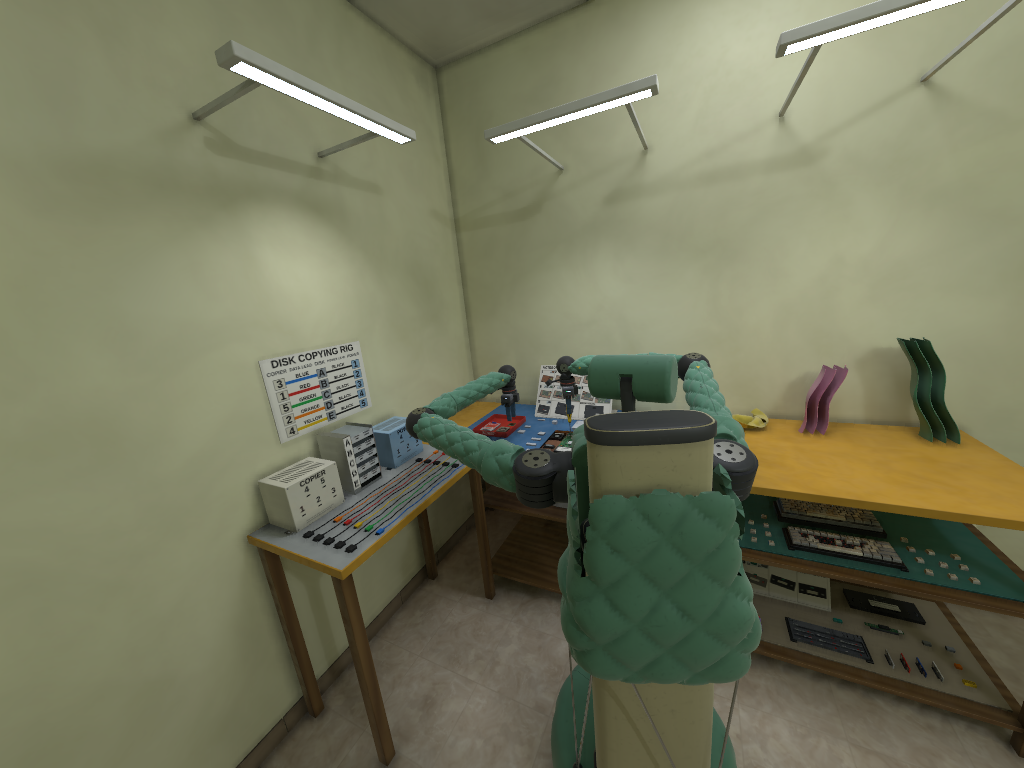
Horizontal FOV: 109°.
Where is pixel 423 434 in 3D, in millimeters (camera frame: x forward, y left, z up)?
(1249, 304, -173)

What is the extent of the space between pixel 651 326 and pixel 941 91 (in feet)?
3.938

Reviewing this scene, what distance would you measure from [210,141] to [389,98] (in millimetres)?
926

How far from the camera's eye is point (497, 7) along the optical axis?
5.236 feet

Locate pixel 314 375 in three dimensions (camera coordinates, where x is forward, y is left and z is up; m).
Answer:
(1.399, 0.759, 0.033)

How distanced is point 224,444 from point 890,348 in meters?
2.477

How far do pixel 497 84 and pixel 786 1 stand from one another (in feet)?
3.978

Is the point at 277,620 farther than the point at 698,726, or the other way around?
the point at 277,620

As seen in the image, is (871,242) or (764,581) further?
(764,581)

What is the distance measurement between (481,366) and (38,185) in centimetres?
180.6

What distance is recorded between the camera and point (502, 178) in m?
1.982

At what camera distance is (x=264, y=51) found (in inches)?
47.71

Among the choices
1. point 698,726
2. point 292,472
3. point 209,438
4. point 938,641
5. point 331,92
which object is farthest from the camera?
point 938,641

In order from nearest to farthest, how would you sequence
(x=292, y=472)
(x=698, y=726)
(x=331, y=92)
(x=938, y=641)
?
(x=698, y=726), (x=331, y=92), (x=292, y=472), (x=938, y=641)

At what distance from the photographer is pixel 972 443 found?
4.375 feet

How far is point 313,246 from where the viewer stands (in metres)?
1.386

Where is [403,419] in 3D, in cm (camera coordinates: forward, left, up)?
(170.0, 50.7, -16.6)

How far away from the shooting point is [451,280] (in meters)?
2.169

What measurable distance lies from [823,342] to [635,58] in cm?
147.6

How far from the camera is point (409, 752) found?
1252 mm

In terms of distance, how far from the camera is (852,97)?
4.387ft

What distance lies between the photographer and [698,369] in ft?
4.212

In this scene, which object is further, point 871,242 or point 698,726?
point 871,242
